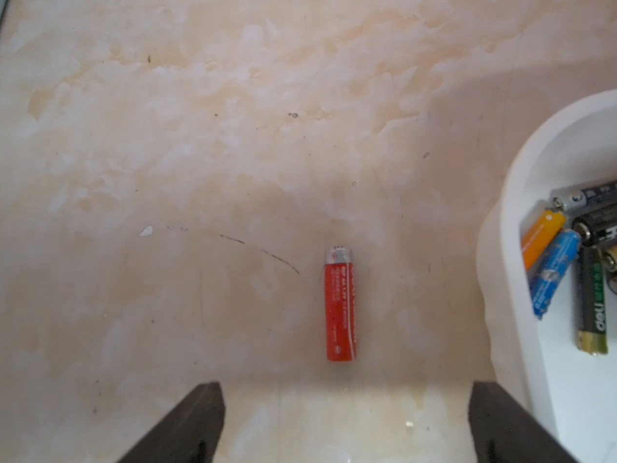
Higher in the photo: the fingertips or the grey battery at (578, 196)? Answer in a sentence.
In the photo, the grey battery at (578, 196) appears higher than the fingertips.

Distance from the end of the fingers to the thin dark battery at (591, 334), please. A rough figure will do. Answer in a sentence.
That's about 12 centimeters.

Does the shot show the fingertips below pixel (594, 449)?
No.

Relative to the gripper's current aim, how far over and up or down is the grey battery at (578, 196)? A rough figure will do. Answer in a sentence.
The move is 11 centimeters right and 2 centimeters up.

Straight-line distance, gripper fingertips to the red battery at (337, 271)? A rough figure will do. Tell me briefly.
About 6 centimeters.

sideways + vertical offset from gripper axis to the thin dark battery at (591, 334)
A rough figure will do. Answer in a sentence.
In the gripper frame, pointing the fingers straight at the thin dark battery at (591, 334) calls for a shift of 11 centimeters right and 2 centimeters down.

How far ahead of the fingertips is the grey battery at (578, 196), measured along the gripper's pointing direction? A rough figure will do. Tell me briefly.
Roughly 8 centimeters.

